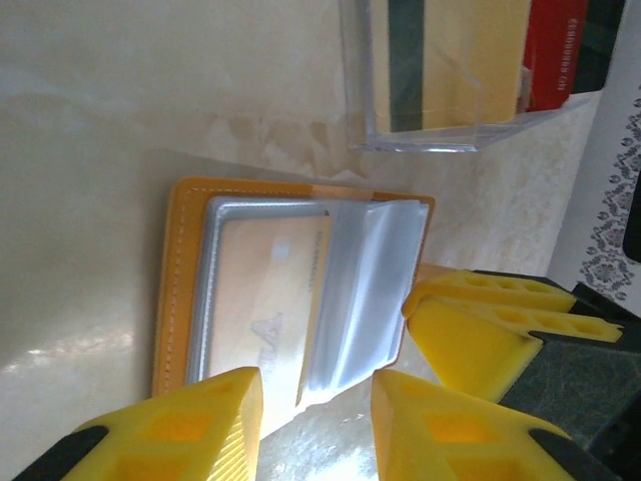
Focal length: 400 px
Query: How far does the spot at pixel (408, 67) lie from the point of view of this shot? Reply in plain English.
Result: Roughly 14.6 cm.
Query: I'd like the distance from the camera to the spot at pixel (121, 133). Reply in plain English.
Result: Roughly 9.6 cm.
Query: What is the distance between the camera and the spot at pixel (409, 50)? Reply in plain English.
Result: The camera is 14.3 cm from the spot at pixel (409, 50).
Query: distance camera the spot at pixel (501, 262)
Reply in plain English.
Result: Roughly 39.5 cm from the viewpoint.
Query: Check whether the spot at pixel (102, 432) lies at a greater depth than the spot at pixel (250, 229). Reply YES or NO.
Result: NO
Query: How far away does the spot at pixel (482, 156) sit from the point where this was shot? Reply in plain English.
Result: Depth: 28.1 cm.
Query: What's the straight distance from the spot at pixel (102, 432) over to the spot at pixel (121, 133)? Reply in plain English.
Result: 6.7 cm
